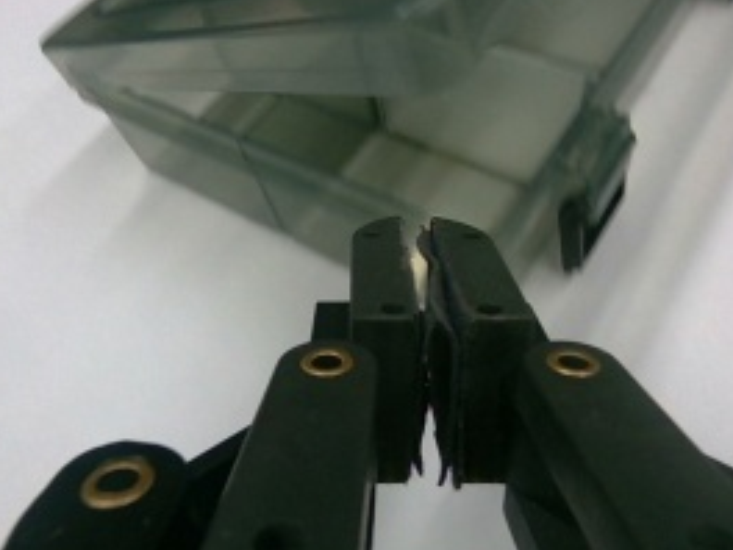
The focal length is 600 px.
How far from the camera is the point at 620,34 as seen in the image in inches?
6.57

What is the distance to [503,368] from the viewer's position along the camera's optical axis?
8.1 centimetres

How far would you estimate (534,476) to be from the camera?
0.253 ft

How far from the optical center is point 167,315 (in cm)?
16.6

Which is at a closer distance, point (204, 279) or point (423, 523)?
point (423, 523)

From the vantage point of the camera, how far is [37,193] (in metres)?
0.20

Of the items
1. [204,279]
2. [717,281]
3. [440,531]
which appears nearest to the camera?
[440,531]

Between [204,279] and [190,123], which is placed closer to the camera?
[190,123]

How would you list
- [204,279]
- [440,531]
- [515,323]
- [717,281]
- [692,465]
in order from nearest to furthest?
[692,465] → [515,323] → [440,531] → [717,281] → [204,279]

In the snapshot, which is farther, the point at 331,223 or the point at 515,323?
the point at 331,223

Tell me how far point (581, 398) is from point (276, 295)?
107 millimetres

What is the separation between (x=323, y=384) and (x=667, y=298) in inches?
4.23

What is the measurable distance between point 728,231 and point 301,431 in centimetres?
13.5

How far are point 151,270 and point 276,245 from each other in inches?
1.48

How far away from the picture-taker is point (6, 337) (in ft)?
0.56

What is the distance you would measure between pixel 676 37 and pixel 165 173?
0.17 meters

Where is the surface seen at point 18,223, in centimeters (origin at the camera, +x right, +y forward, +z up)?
(-11.3, 19.5, 1.7)

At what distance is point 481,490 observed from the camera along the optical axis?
0.13 metres

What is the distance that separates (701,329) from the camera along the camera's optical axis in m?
0.14

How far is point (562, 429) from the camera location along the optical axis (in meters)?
0.06

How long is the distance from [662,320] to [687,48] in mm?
99

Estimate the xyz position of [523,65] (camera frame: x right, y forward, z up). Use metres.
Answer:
(0.035, 0.136, 0.047)

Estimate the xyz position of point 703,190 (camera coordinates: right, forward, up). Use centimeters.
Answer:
(8.9, 15.8, 2.2)
